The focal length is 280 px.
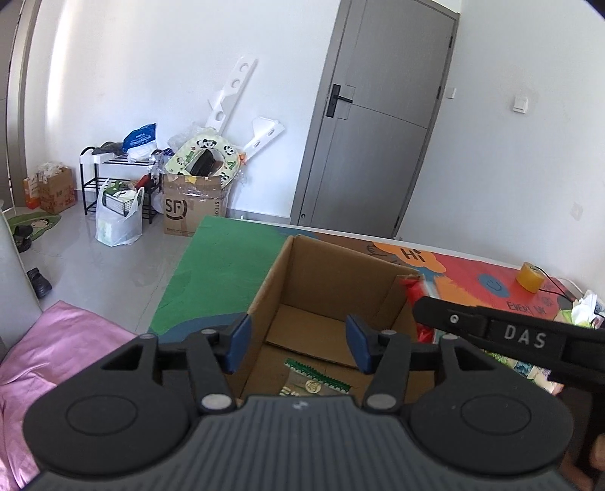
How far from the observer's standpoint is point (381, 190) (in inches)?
79.12

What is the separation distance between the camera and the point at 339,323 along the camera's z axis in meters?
0.334

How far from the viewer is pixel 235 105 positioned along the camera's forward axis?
1.595 meters

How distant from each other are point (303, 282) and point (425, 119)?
1.943 metres

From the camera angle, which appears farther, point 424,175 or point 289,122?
point 424,175

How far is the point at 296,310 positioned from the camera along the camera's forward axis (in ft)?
1.110

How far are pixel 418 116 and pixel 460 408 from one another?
2.105m

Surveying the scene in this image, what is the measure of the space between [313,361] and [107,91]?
2.192m

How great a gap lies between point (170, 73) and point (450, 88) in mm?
1901

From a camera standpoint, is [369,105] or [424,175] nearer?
[369,105]

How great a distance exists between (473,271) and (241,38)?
5.855 feet

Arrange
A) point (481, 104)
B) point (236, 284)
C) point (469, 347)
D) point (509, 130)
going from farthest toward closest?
point (481, 104) → point (509, 130) → point (236, 284) → point (469, 347)

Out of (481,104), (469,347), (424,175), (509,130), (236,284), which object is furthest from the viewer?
(424,175)

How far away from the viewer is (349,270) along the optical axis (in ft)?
1.005

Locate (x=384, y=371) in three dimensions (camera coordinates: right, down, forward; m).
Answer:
(0.024, 0.034, 0.074)

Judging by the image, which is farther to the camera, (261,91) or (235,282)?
(261,91)

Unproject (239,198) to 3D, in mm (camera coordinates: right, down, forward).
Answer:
(-429, -384, 1950)

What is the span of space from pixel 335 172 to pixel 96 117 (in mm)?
1847

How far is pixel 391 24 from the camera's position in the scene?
53.26 inches

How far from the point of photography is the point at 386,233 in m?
2.206

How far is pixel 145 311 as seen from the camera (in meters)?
1.167

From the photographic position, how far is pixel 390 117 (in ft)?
5.629

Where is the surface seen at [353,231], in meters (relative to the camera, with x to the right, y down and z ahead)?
(0.419, -0.168, 2.169)
